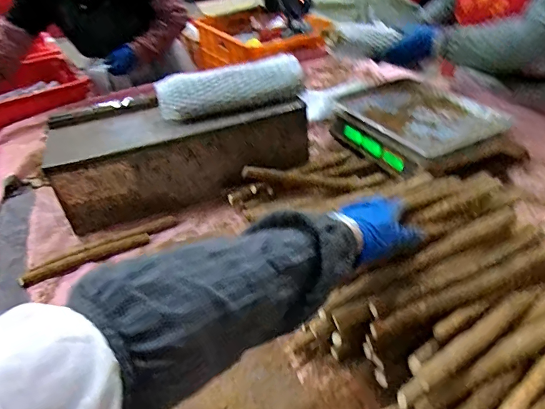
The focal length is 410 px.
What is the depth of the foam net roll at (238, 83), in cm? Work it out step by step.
Edges: (158, 102), (303, 72)
Physical size: about 30.3 cm
Size in pixels = sqrt((303 - 158)^2 + (102 - 72)^2) = 148 px
Depth = focal length * physical size / size in pixels = 410 * 30.3 / 148 = 83.9 cm
